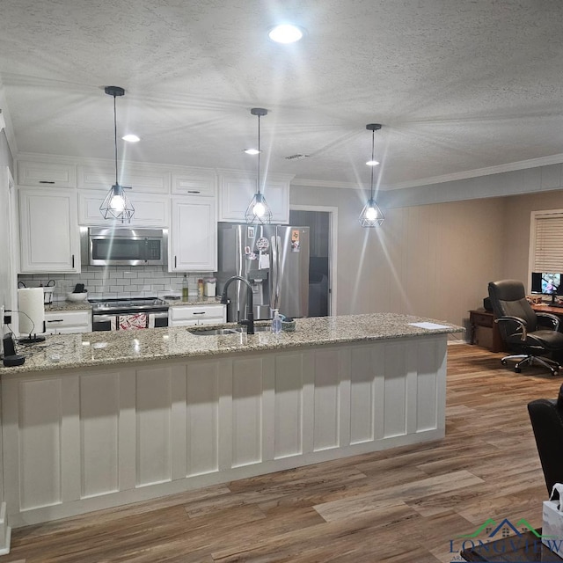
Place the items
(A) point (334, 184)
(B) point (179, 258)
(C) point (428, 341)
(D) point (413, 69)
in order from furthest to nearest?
(A) point (334, 184), (B) point (179, 258), (C) point (428, 341), (D) point (413, 69)

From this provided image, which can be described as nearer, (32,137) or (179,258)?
(32,137)

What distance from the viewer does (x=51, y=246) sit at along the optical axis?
502 cm

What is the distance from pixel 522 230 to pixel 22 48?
7.13 metres

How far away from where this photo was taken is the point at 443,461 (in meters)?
3.34

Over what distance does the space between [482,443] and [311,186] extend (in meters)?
4.08

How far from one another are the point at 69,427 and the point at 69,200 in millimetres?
3108

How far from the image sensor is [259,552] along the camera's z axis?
233 cm

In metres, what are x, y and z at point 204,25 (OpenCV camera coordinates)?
(-0.33, -1.09, 2.11)

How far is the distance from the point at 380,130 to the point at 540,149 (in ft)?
5.63

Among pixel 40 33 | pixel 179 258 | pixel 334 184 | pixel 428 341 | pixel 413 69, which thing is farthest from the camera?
pixel 334 184

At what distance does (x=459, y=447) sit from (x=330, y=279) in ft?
12.0

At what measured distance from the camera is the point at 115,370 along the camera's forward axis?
106 inches

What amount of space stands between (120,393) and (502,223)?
22.6 feet

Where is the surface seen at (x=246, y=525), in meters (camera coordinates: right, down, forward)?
(-0.18, 1.25, 2.55)

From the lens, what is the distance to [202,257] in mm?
5719

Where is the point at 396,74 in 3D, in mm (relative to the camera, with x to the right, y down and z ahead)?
(621, -1121, 2691)

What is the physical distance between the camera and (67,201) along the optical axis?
16.6 feet

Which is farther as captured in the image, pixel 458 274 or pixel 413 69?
pixel 458 274

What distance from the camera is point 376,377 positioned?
3473mm

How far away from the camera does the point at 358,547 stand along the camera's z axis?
237 cm

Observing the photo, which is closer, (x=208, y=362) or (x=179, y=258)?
(x=208, y=362)

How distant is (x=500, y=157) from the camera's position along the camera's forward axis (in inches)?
196
